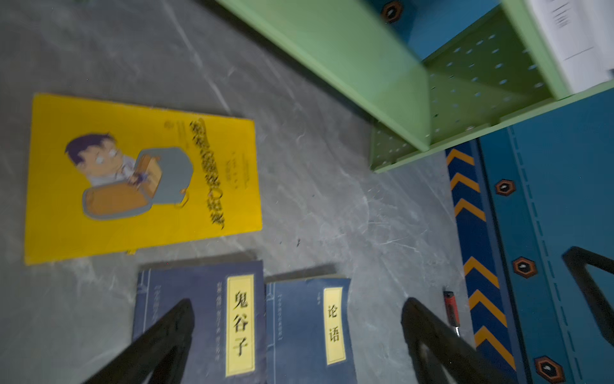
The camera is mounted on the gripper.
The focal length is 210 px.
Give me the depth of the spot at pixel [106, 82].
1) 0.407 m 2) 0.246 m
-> 2) 0.246 m
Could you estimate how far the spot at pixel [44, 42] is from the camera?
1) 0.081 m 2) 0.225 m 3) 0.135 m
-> 2) 0.225 m
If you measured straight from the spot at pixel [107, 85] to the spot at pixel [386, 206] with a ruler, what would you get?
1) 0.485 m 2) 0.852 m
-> 1) 0.485 m
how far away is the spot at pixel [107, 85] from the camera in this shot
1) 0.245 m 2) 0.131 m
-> 1) 0.245 m
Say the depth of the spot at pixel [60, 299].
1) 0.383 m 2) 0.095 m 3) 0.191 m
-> 3) 0.191 m
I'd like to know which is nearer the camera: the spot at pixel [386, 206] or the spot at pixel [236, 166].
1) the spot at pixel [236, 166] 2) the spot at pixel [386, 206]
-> 1) the spot at pixel [236, 166]
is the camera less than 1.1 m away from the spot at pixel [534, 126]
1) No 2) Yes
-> 2) Yes
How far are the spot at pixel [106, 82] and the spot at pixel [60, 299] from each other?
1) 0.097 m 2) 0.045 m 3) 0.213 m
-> 3) 0.213 m
